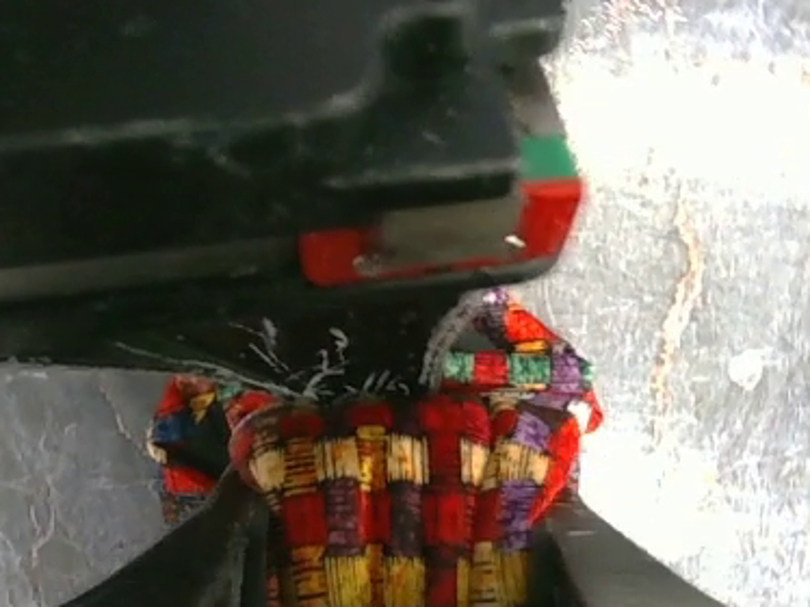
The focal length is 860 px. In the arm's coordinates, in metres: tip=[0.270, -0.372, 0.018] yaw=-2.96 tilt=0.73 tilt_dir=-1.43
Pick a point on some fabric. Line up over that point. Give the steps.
Fabric: pixel (408, 501)
Going straight down, the gripper lands at: (408, 458)
Gap right in the image ≈ -0.001 m
Gap up in the image ≈ 0.005 m (measured parallel to the ground, though from here the point appears below the landing spot)
Image right, in the arm's axes = (cos(yaw), sin(yaw)) = (cos(-2.96), sin(-2.96)) = (-0.984, -0.181)
Image up, in the arm's axes = (-sin(yaw), cos(yaw)) = (0.181, -0.984)
Move = gap right × image right + gap up × image up = -0.001 × (-0.984, -0.181) + 0.005 × (0.181, -0.984) = (0.002, -0.005) m
Target = tip + move = (0.270, -0.372) + (0.002, -0.005) = (0.272, -0.377) m
Length of the move = √(0.002² + (-0.005)²) = 0.005 m
Lined up to begin with (within 0.02 m)? 0.005 < 0.02, so yes
